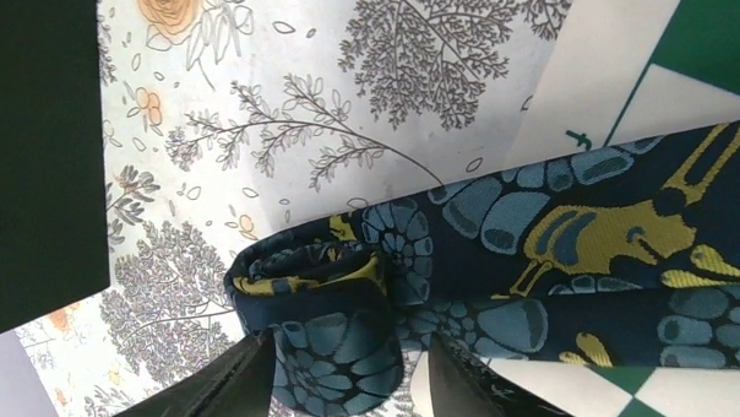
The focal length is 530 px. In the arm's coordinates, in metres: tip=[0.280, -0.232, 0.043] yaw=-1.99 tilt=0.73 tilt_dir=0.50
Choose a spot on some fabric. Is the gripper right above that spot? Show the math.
Fabric: pixel (649, 252)
Going straight down, the gripper lands at: (347, 342)
Error right in the picture ≈ 0.066 m
Error up in the picture ≈ 0.038 m
Picture right, in the arm's axes = (cos(yaw), sin(yaw)) = (cos(-1.99), sin(-1.99)) = (-0.407, -0.913)
Picture up, in the arm's axes = (-sin(yaw), cos(yaw)) = (0.913, -0.407)
Move = error right × picture right + error up × picture up = 0.066 × (-0.407, -0.913) + 0.038 × (0.913, -0.407) = (0.008, -0.076) m
Goal = tip + move = (0.280, -0.232) + (0.008, -0.076) = (0.288, -0.308) m
Distance to move = √(0.008² + (-0.076)²) = 0.076 m
Lined up (within 0.02 m)? 0.076 ≥ 0.02, so no
